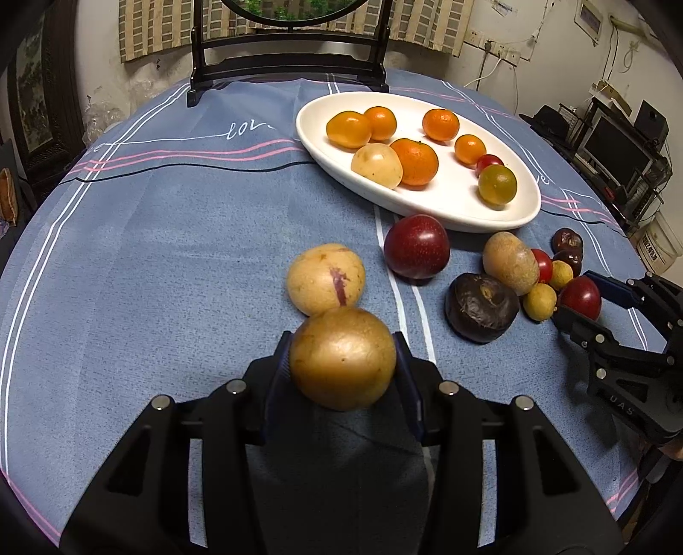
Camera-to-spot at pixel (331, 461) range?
9.2 centimetres

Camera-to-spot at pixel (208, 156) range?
20.9 centimetres

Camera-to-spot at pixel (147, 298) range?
12.4 centimetres

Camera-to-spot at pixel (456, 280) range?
14.1 centimetres

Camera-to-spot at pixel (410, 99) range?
29.4 centimetres

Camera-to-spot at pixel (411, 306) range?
14.5 centimetres

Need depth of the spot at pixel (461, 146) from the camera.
23.5 centimetres

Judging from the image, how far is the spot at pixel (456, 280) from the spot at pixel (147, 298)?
18.1 centimetres

